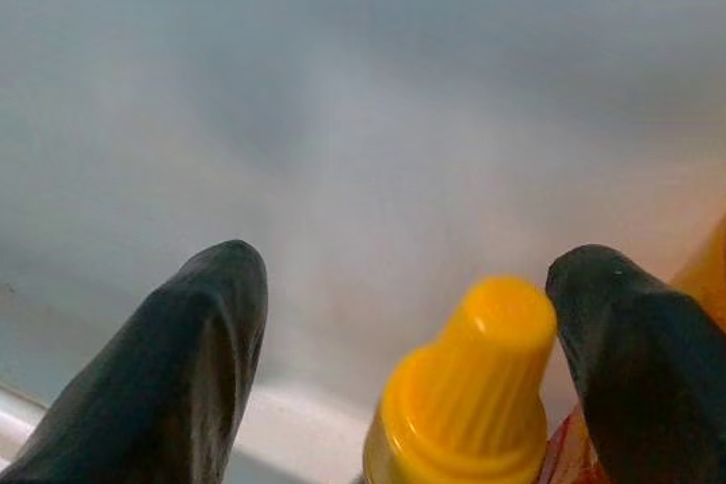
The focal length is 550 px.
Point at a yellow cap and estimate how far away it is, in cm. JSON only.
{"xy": [461, 404], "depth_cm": 7.6}
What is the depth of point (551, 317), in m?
0.08
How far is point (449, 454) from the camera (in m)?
0.08
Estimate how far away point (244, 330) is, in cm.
8.2
